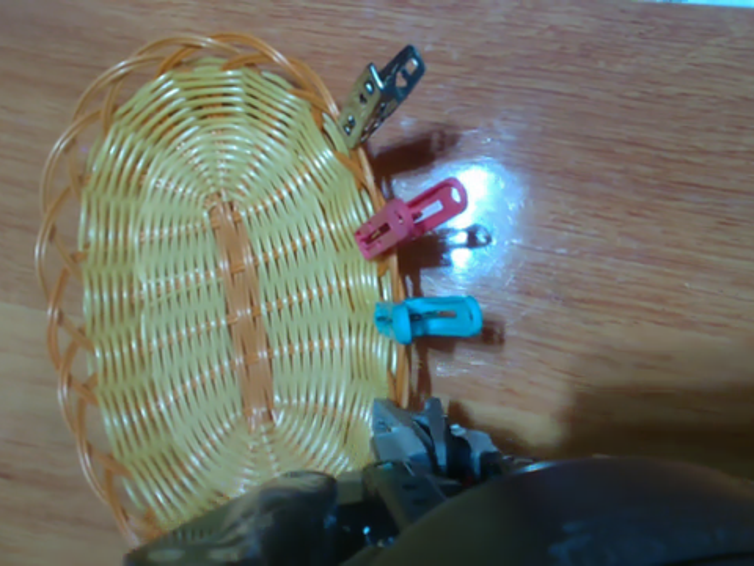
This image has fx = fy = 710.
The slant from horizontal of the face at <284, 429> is 3°.
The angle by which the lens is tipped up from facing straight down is 10°.
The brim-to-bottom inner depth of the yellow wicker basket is 0.030 m.
